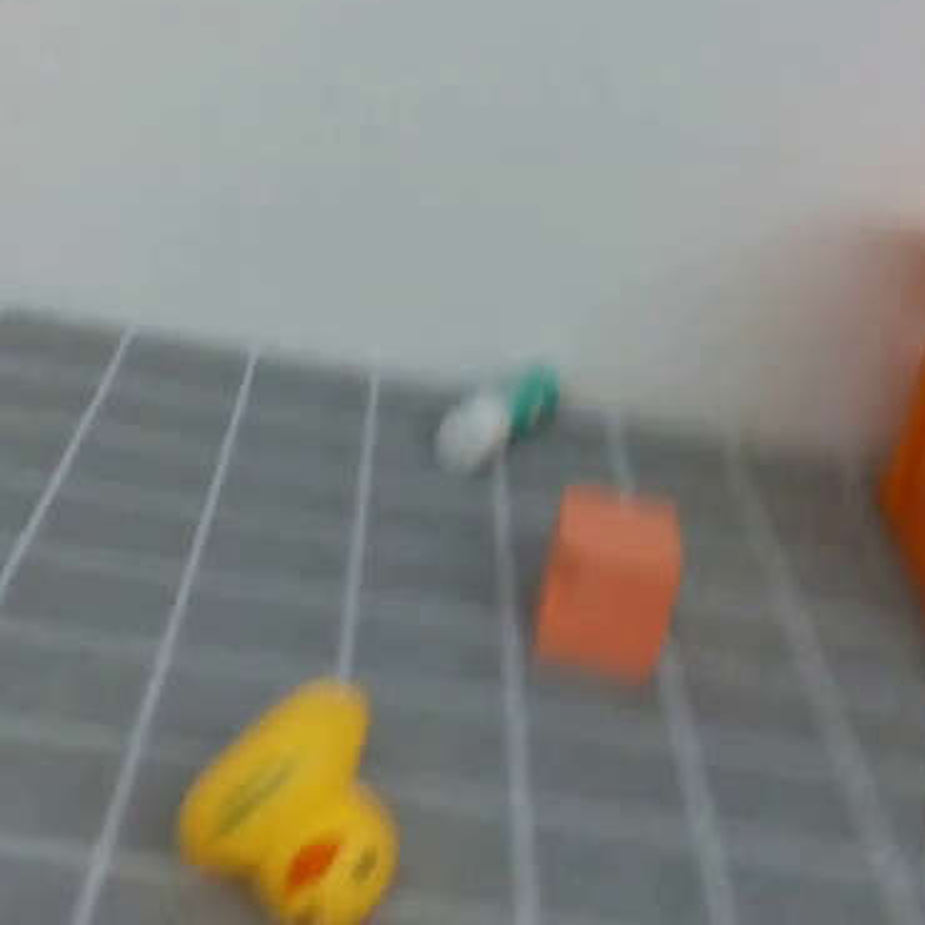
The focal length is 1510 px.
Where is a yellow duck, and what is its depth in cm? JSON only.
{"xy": [283, 818], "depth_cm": 32.6}
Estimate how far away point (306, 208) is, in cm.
58.4
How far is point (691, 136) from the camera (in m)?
0.574
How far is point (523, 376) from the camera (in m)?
0.591
